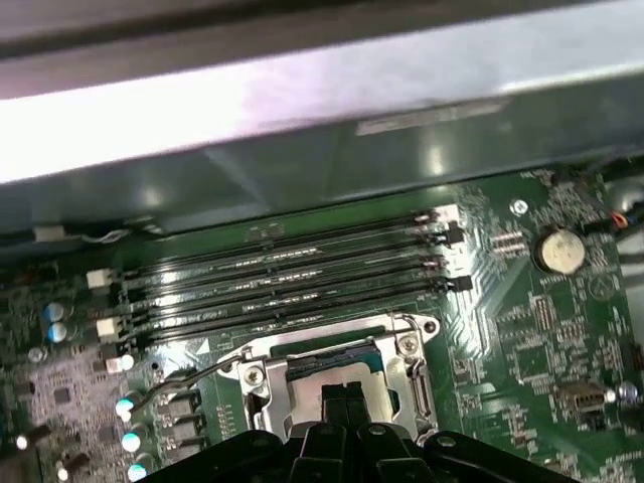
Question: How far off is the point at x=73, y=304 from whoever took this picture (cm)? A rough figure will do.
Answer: 18 cm.

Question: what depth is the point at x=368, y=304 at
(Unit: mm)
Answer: 182 mm.

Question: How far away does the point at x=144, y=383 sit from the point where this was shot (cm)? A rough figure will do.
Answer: 18 cm.

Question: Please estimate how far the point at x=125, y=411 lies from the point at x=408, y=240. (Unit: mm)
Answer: 144 mm.

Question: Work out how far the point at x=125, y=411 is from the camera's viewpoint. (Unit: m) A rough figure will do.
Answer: 0.17 m.

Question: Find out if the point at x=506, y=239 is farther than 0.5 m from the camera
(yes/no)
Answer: No.

